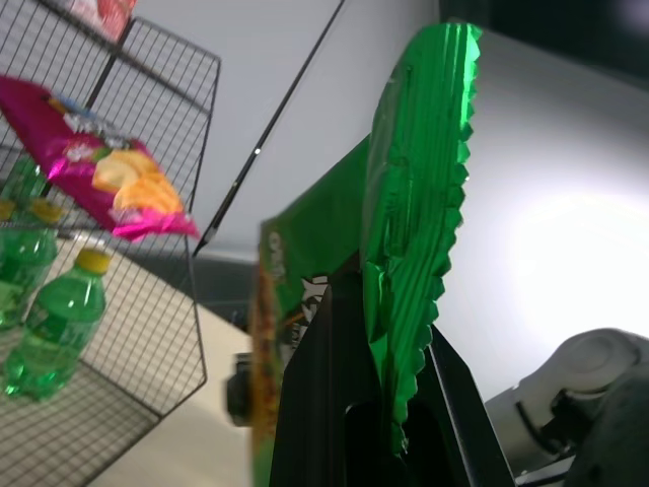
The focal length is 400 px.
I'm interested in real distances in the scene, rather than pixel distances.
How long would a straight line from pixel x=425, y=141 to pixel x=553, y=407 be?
Somewhere around 34.8 centimeters.
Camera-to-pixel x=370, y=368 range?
Its depth is about 6.6 centimeters.
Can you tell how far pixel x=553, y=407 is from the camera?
The depth is 32.8 centimeters.
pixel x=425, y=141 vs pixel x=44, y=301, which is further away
I'd go with pixel x=44, y=301.
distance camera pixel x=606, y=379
29.5 centimeters.
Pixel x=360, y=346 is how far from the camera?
Pixel x=360, y=346 sits about 6.9 centimeters away.
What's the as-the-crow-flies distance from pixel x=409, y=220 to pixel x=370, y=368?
Estimated: 2.5 centimeters.
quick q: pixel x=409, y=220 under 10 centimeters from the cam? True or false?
true
